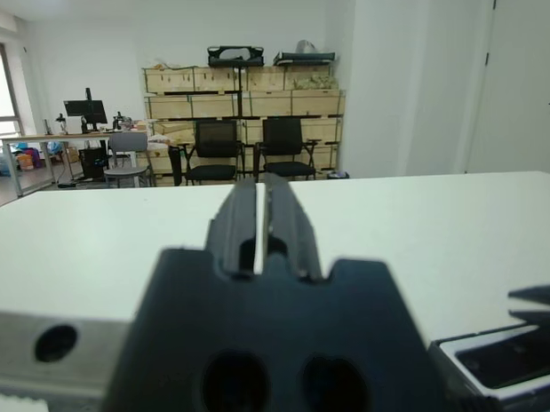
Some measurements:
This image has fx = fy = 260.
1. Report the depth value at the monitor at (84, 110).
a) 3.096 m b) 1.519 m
a
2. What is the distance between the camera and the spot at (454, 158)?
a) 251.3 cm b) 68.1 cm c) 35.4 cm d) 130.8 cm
a
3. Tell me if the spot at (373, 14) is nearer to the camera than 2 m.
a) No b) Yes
a
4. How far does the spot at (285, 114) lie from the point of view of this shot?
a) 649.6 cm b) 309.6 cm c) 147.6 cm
b
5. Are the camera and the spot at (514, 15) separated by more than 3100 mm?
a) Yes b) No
b
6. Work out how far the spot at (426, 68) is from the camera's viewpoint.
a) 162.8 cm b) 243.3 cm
b
